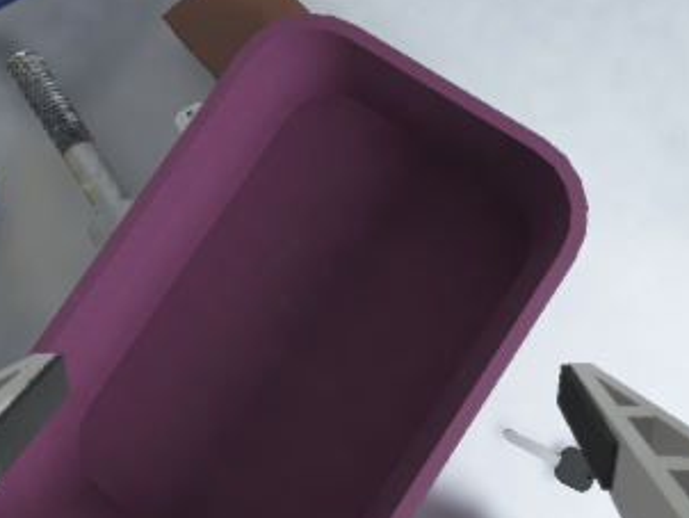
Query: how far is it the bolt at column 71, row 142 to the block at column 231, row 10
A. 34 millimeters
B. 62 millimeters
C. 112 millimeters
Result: C.
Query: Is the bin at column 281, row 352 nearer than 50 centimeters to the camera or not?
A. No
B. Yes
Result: B.
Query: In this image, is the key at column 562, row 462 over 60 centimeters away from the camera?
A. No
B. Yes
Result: A.
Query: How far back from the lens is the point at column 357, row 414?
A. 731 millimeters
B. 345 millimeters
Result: B.
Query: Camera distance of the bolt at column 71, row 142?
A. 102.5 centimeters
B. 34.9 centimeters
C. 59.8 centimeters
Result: B.
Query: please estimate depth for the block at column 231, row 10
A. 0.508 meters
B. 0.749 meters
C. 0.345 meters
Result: C.
